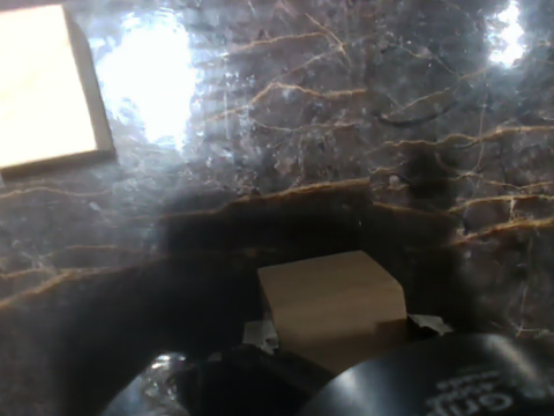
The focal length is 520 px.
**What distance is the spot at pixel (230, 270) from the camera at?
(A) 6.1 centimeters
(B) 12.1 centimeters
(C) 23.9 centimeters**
C

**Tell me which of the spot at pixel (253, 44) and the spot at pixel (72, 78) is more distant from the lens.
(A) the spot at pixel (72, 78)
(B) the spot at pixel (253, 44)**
B

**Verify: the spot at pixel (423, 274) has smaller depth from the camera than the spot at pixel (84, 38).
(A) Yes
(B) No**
B

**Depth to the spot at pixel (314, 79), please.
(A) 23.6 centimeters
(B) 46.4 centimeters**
A

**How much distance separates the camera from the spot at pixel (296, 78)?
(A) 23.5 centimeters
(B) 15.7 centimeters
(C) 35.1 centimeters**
A

